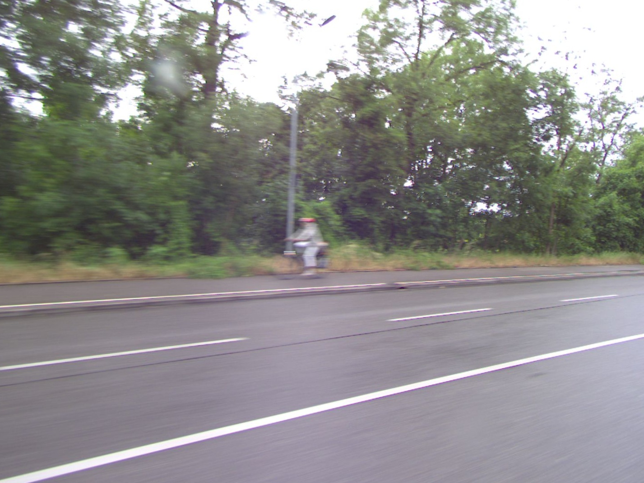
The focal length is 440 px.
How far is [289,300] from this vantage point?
390 inches

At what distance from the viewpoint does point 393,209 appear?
67.9 feet

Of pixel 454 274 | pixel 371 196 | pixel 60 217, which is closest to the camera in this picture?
pixel 60 217

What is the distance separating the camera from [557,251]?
27.9m

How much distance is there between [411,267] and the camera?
1705cm

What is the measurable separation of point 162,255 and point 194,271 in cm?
244

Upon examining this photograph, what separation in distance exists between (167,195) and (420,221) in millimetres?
14685

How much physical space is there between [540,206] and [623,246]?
12.3 m

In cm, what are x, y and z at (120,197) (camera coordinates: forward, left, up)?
(1348, 625, 133)

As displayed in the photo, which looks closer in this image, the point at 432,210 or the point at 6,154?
the point at 6,154

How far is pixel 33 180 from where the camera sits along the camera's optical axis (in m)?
13.5

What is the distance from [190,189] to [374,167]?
7880 mm

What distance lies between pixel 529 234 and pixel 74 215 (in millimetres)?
25860

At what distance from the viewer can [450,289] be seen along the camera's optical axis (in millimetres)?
12650

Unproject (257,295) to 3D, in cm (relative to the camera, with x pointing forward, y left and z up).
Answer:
(1037, 152, -122)

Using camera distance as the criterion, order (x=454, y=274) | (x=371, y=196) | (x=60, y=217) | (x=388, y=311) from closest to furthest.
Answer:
(x=388, y=311) < (x=60, y=217) < (x=454, y=274) < (x=371, y=196)

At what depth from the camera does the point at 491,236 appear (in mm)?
28257

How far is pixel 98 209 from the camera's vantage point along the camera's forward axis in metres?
12.6

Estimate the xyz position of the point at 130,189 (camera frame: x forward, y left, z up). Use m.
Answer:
(13.66, 6.01, 1.56)

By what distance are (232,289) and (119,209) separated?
5.11 m

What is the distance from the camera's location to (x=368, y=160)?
1892 cm

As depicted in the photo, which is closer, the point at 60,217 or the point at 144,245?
the point at 60,217

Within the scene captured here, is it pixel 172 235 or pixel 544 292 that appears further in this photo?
pixel 172 235
